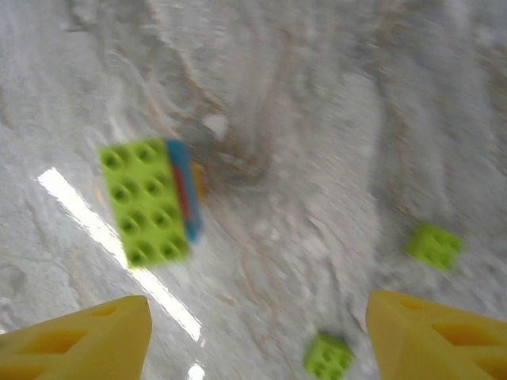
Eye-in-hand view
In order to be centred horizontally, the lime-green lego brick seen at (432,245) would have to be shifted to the left.
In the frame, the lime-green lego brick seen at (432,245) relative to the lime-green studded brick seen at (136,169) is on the right.
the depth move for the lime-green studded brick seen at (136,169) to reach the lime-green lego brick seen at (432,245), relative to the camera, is farther
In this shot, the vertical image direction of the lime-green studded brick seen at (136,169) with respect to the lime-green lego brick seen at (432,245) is up.
